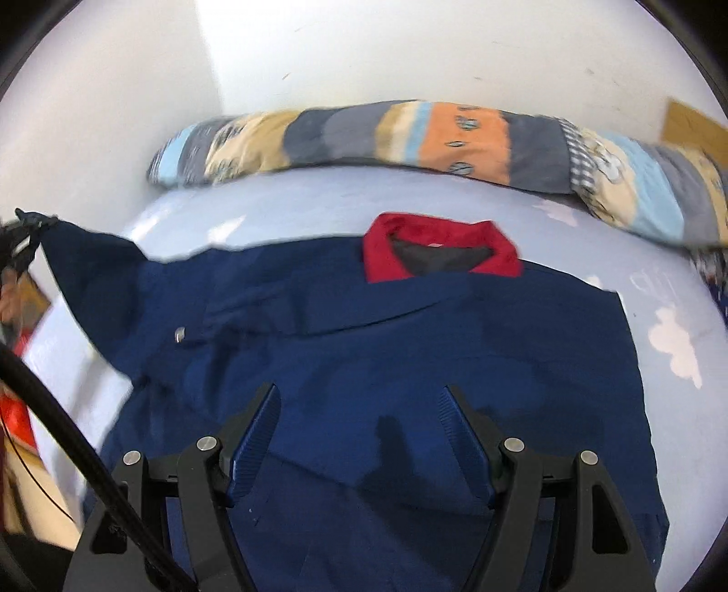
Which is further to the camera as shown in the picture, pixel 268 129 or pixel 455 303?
pixel 268 129

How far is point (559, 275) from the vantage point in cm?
25.4

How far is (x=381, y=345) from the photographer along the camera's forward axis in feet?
0.726

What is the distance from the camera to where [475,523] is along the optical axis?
0.124m

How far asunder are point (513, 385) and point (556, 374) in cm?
4.5

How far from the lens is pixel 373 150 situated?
0.479 m

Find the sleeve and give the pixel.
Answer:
[91, 264]

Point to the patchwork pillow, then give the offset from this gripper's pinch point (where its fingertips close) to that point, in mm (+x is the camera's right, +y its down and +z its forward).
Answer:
[410,137], offset (93, -362, 312)

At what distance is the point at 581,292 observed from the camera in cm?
23.1

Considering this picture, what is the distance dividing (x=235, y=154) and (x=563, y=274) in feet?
2.372

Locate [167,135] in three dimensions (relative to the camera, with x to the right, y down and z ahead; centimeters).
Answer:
(-71.0, -65.8, 69.4)

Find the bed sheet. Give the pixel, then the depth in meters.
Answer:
[291, 201], 0.464 meters

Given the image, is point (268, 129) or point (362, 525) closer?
point (362, 525)

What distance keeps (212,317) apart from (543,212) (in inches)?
19.64

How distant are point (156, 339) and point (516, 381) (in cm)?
34.7

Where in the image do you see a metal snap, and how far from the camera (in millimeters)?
(180, 336), 249 millimeters

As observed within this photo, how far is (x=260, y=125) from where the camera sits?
54.7cm

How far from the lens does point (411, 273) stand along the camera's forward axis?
10.69 inches

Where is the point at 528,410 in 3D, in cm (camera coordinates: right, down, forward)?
(12.2, 7.0, 16.7)

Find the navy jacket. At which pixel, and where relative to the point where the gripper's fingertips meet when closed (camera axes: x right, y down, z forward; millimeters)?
[410, 364], offset (37, 2, 75)

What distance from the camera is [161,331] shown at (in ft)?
0.851

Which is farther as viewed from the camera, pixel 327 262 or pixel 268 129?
pixel 268 129
